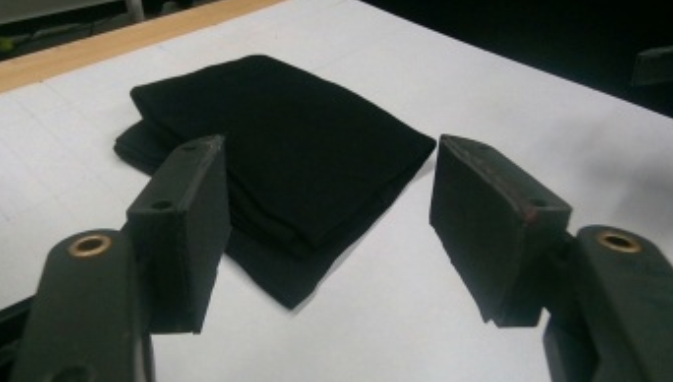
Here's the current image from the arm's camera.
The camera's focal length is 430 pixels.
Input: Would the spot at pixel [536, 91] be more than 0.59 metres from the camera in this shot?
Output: no
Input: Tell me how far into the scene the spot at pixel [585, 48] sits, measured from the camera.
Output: around 0.585 metres
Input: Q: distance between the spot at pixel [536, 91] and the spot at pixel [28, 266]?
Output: around 0.466 metres
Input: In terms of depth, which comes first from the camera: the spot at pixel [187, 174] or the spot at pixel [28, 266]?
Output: the spot at pixel [187, 174]
